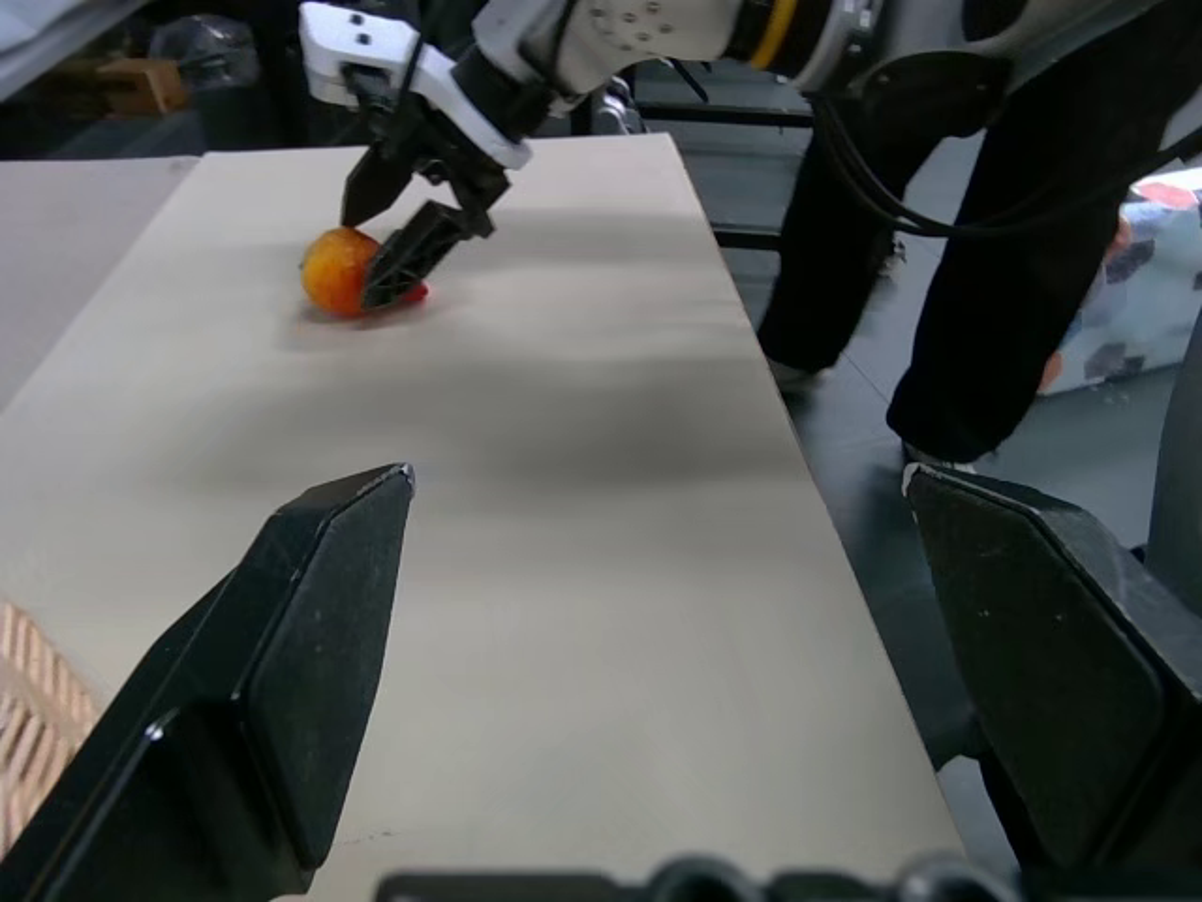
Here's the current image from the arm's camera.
To fit around the fruit near [337, 273], the fingers should spread 4 centimetres.
